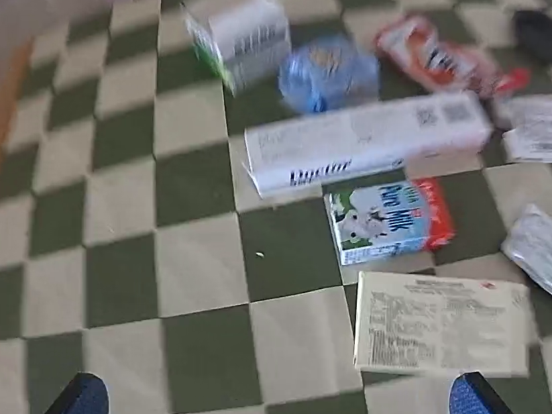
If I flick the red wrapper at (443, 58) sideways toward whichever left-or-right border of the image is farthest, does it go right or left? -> left
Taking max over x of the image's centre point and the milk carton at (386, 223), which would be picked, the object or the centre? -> the object
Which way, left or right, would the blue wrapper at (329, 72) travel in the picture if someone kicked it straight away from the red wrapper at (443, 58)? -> left
